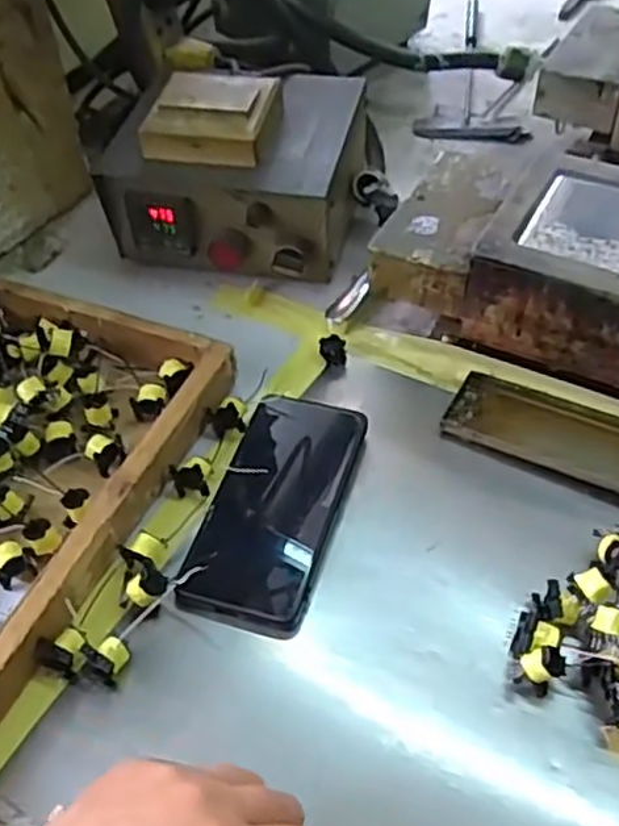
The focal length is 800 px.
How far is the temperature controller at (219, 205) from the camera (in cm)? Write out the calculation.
Endpoints: (97, 158), (379, 156)
Physical size ~ 22.6 cm
Apparent size = sqrt((379 - 97)**2 + (158 - 156)**2) = 282 px
Depth = focal length * physical size / apparent size = 800 * 22.6 / 282 = 64.1 cm
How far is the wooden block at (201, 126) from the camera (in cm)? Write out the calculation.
Endpoints: (144, 118), (277, 118)
Physical size ~ 9.7 cm
Apparent size = 277 - 144 = 133 px
Depth = focal length * physical size / apparent size = 800 * 9.7 / 133 = 58.3 cm
